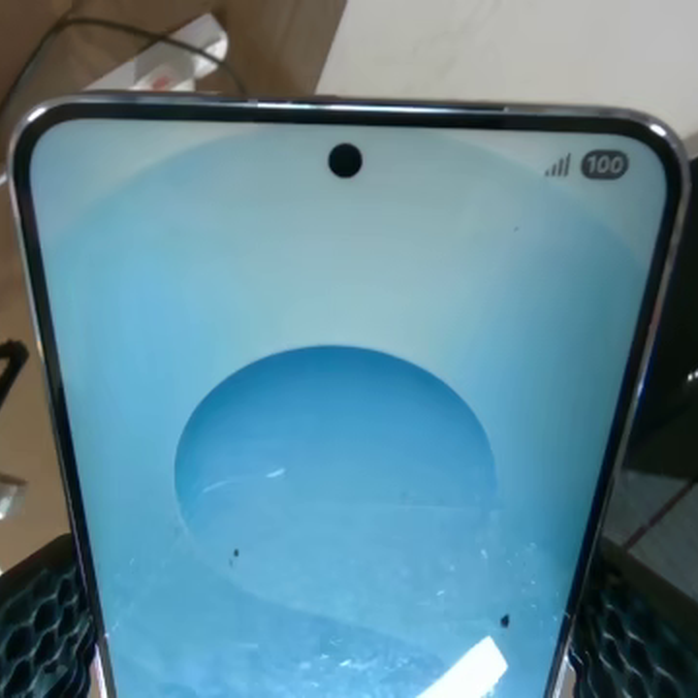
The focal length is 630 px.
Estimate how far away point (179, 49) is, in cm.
59.0
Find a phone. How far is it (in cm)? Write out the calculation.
Position in the image: (348, 280)
Edges: (51, 396), (634, 396)
Apparent span = 634 − 51 = 583 px
Real span ≈ 7.0 cm
Distance = focal length × real span / apparent span = 630 × 7.0 / 583 = 7.6 cm
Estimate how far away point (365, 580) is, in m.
0.086
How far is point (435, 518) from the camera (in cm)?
8.2
